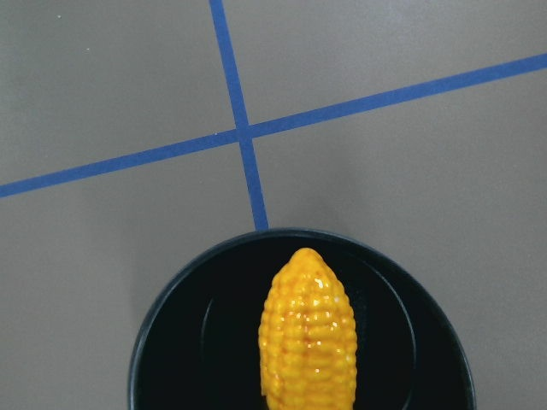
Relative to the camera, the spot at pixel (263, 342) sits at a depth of 19.5 centimeters.
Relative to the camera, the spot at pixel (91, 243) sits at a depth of 31.0 centimeters.
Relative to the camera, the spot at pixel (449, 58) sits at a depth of 27.5 centimeters.
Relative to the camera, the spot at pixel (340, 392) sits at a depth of 18.2 centimeters.
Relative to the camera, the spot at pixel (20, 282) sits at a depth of 31.8 centimeters.
